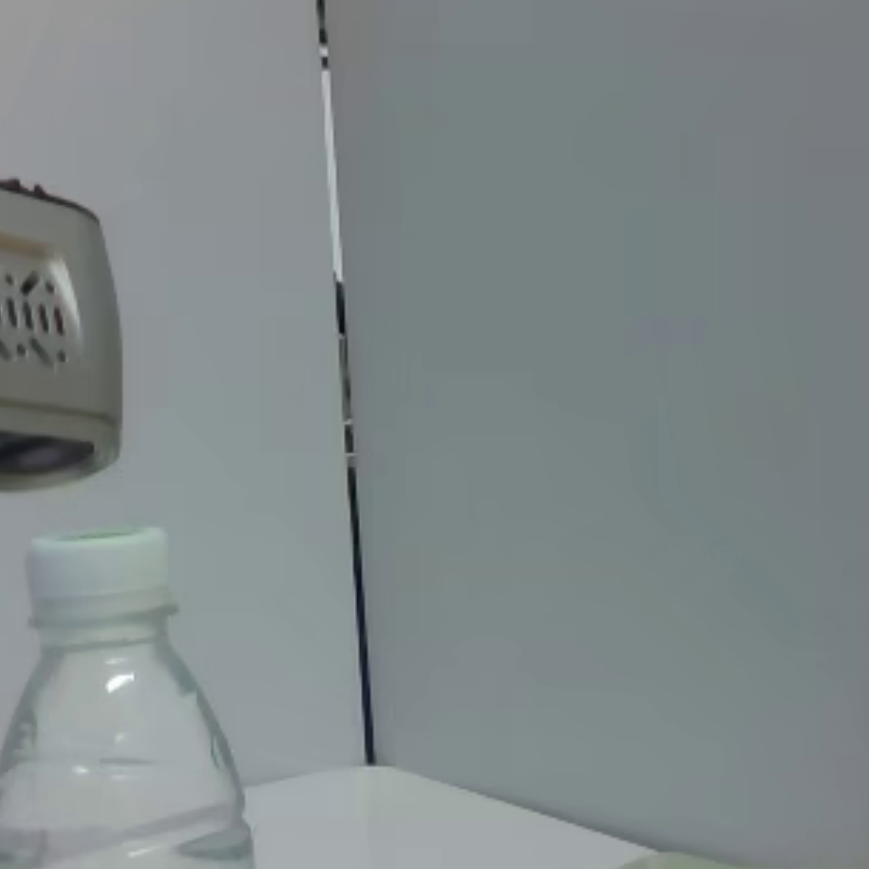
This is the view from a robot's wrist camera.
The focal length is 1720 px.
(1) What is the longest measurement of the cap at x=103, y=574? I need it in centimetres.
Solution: 3 cm
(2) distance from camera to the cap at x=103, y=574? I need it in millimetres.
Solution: 377 mm
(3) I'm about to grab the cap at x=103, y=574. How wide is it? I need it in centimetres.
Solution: 2 cm
